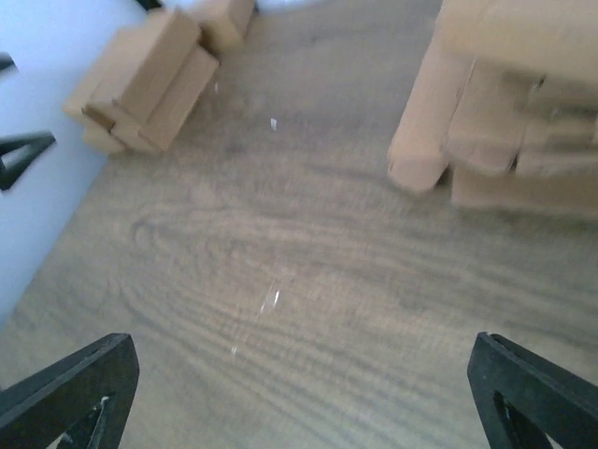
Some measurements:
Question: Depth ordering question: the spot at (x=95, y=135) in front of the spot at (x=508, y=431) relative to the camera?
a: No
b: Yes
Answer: a

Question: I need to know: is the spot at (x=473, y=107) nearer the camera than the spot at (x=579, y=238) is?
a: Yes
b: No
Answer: b

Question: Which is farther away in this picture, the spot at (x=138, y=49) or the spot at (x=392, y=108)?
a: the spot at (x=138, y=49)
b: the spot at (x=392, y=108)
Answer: a

